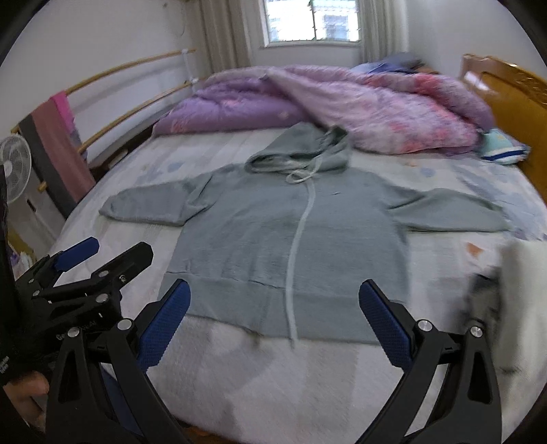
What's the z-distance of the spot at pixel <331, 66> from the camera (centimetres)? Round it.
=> 223
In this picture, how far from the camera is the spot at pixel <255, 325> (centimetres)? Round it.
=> 28
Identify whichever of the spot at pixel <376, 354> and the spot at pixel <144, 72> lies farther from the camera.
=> spot at pixel <144, 72>
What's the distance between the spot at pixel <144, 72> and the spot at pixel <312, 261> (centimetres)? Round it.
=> 254
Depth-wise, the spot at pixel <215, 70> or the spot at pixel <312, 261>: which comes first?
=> spot at pixel <312, 261>
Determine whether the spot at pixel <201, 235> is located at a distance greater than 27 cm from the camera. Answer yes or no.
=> yes
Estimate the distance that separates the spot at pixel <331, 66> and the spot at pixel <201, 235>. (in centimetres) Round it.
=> 299
